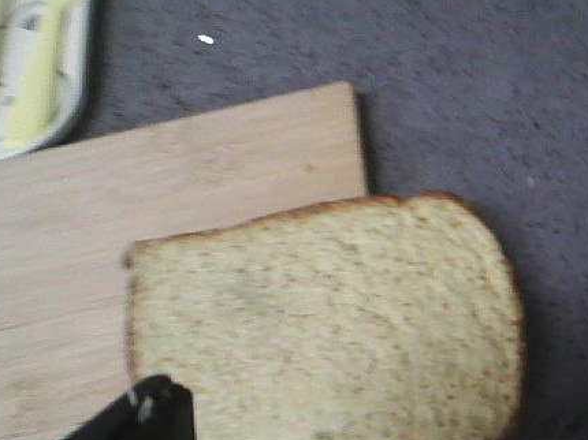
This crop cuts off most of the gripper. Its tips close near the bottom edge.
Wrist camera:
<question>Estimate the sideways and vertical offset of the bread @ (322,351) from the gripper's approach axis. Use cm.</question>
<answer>Left by 3.1 centimeters, down by 5.9 centimeters</answer>
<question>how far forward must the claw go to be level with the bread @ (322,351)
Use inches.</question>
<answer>About 4.8 inches</answer>
